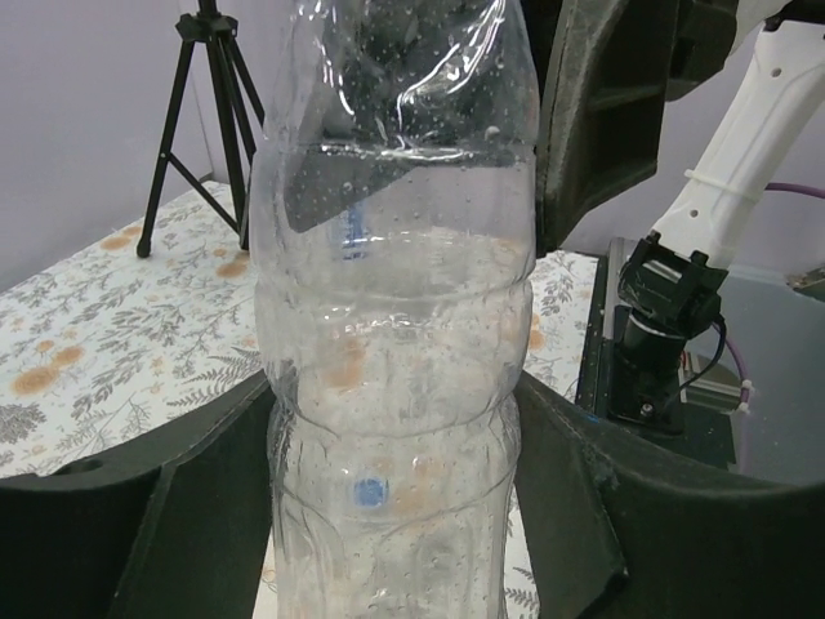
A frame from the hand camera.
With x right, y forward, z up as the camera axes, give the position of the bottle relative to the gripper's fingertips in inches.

(0.0, -2.3, 1.3)

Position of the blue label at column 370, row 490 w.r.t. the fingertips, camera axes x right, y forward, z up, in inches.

(-0.2, -1.9, -0.7)

